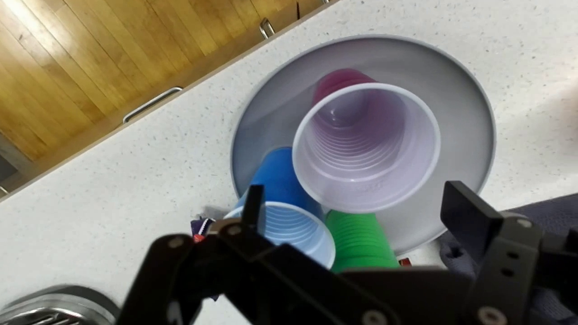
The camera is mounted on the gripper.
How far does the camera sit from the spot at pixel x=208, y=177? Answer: 363 mm
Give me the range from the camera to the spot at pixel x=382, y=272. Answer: 93 mm
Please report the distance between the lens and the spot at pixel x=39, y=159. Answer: 1348 mm
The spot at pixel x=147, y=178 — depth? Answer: 365 mm
